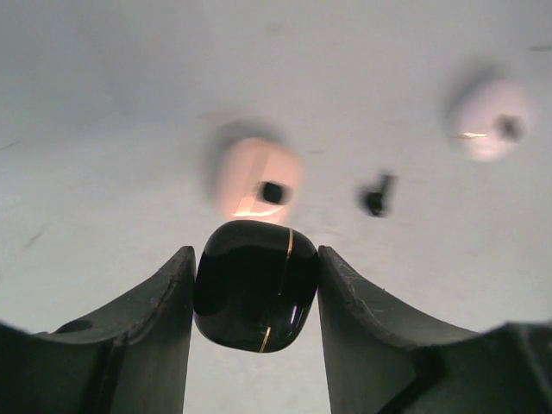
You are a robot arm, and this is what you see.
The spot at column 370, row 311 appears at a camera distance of 8.3 centimeters.
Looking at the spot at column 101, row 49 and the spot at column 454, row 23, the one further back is the spot at column 454, row 23.
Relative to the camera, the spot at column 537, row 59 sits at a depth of 27.2 centimeters.
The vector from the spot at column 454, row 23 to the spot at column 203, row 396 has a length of 30.6 centimeters.
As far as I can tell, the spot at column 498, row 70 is 26.5 centimeters from the camera.
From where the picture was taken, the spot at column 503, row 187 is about 29.5 centimeters away.
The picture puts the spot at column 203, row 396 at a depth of 26.0 centimeters.
